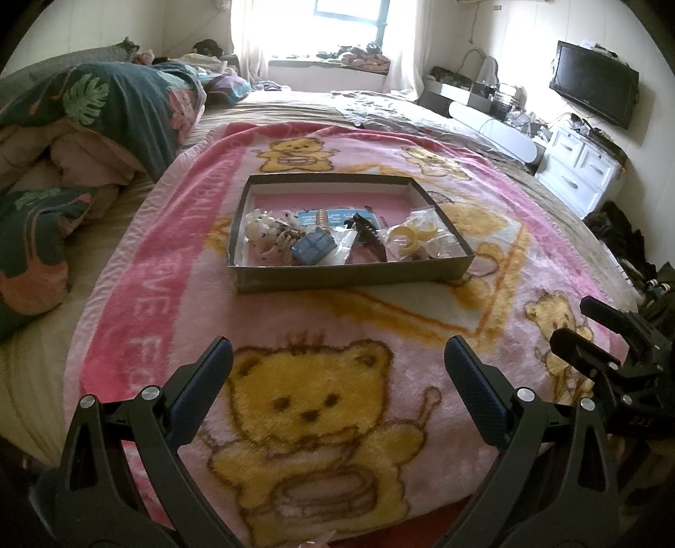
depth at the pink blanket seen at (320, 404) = 0.195 metres.
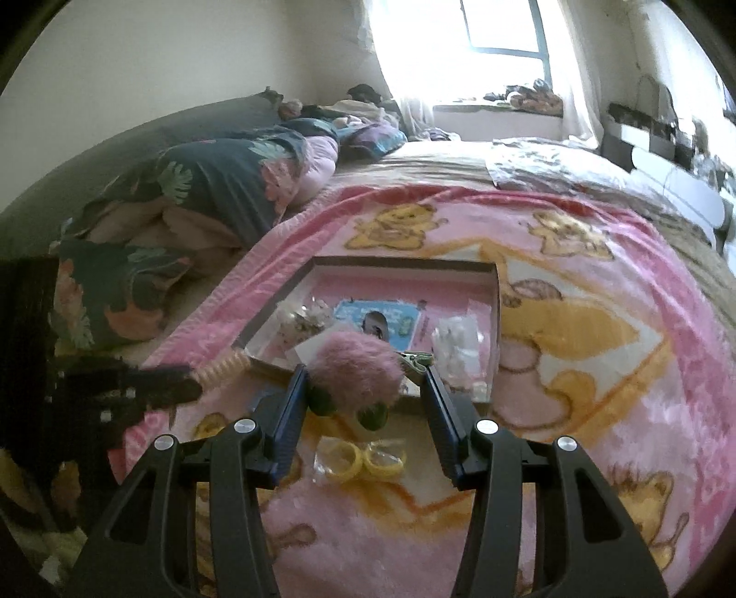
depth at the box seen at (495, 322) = 0.296 metres.
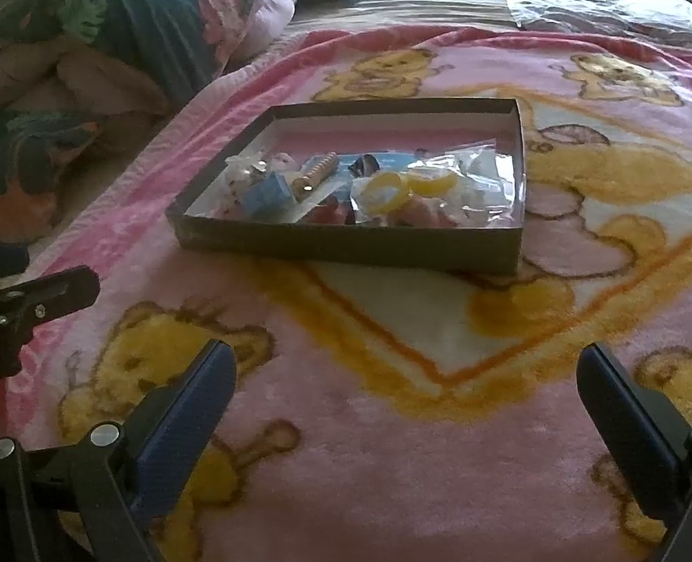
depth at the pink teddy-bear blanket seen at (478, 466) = 0.192 metres.
